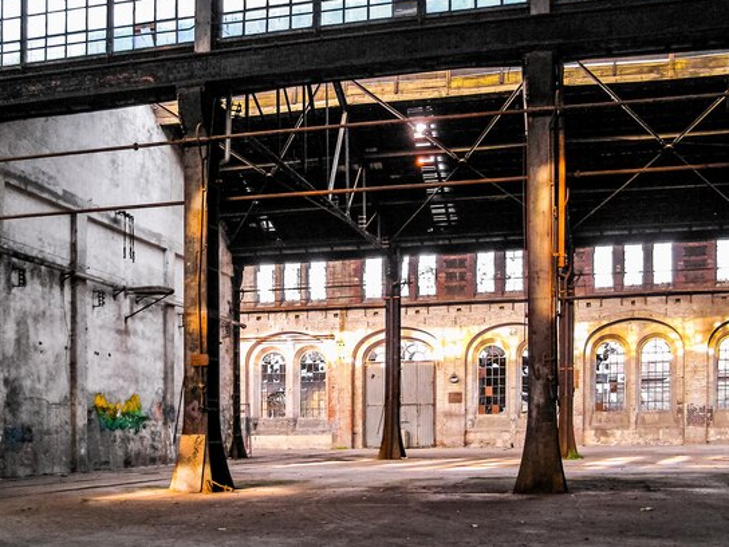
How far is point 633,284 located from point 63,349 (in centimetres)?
2298

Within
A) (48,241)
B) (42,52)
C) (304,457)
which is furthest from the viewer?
(304,457)

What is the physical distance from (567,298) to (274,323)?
18.5m

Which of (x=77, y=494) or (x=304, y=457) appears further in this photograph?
(x=304, y=457)

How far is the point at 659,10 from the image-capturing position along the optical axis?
1097 centimetres

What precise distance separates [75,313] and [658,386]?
23093mm

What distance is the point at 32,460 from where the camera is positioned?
15906 mm

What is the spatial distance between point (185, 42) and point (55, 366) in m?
7.10

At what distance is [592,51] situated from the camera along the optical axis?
37.0 feet

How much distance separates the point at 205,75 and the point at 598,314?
79.9ft

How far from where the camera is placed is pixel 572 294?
22.1 m

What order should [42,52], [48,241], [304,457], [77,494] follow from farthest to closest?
[304,457]
[48,241]
[42,52]
[77,494]

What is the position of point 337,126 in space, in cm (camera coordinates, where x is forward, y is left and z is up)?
(1141, 34, 181)

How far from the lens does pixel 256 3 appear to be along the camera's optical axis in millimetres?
12836

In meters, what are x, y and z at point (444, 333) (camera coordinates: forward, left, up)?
(34.98, -3.02, -2.26)

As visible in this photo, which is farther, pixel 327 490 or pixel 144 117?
pixel 144 117

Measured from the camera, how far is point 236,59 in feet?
40.1

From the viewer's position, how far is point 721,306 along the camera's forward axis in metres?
32.8

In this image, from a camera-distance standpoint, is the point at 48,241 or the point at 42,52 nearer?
the point at 42,52

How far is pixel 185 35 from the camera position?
1357 centimetres

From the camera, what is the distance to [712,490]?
10.9 m

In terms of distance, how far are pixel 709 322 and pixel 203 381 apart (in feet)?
84.2

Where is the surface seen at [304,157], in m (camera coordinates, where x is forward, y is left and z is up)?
(16.40, 1.06, 2.06)
